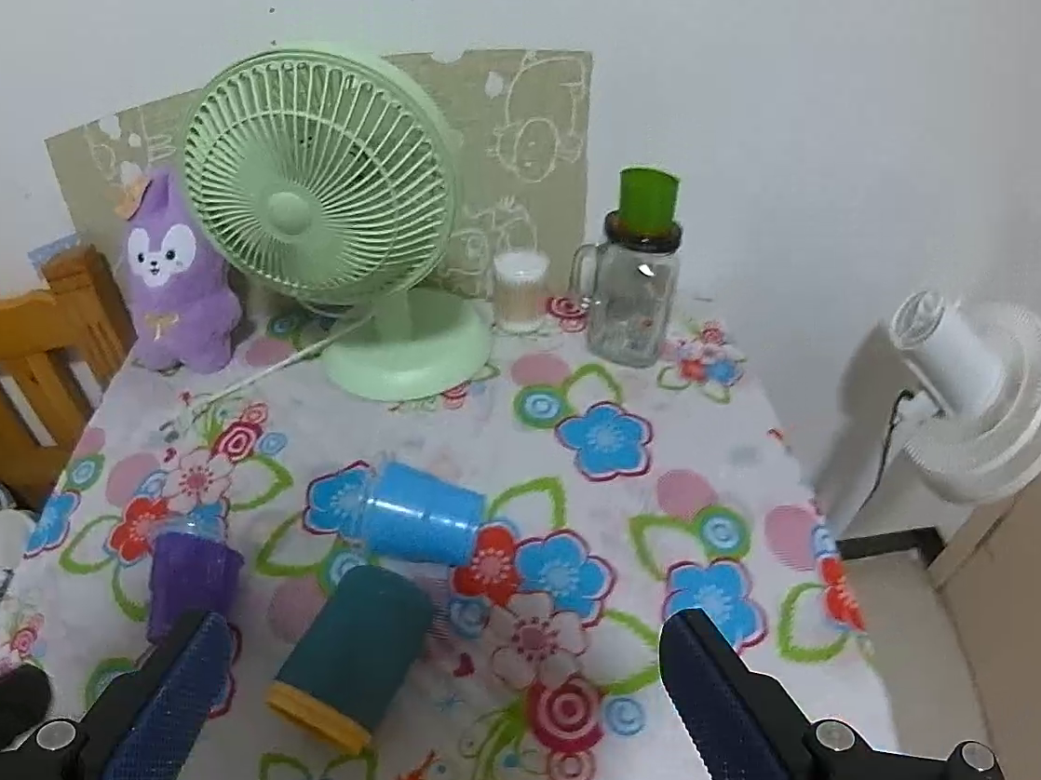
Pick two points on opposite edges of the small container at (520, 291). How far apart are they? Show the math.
Real size ≈ 8.7 cm
Edges: (521, 249), (521, 331)
Size in pixels = 331 - 249 = 82 px
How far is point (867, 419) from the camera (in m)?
0.78
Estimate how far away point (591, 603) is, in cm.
37.9
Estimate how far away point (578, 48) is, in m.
0.44
